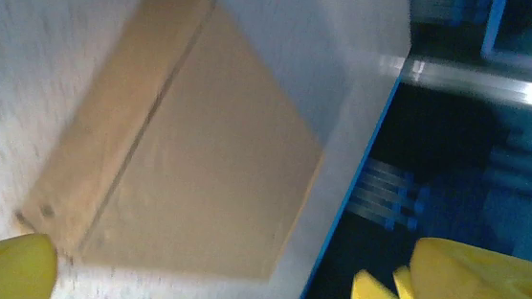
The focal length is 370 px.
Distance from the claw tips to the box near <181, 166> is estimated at 13.7 centimetres.
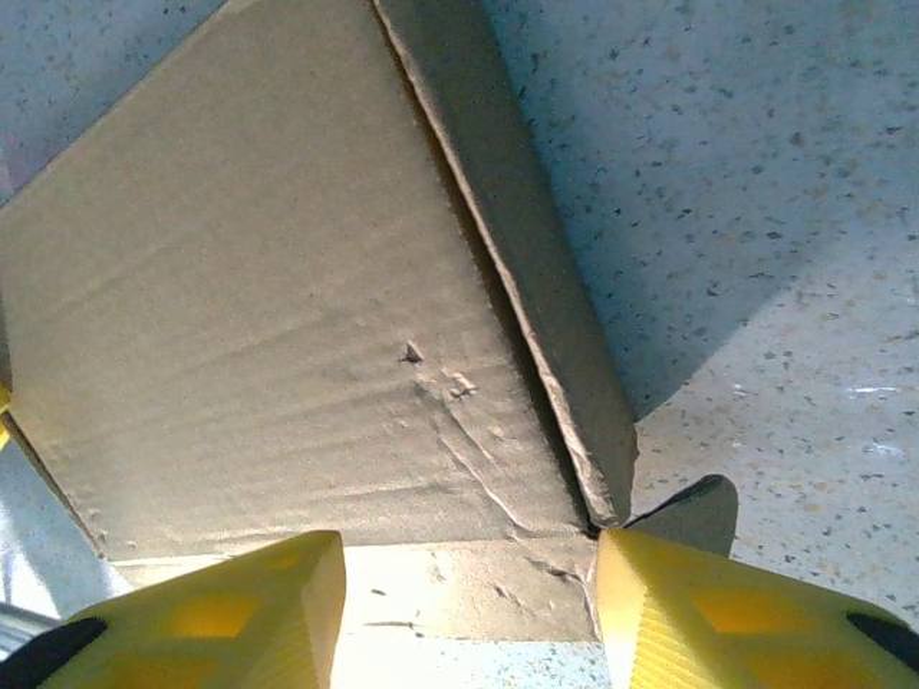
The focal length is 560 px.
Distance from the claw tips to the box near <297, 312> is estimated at 9.7 centimetres.
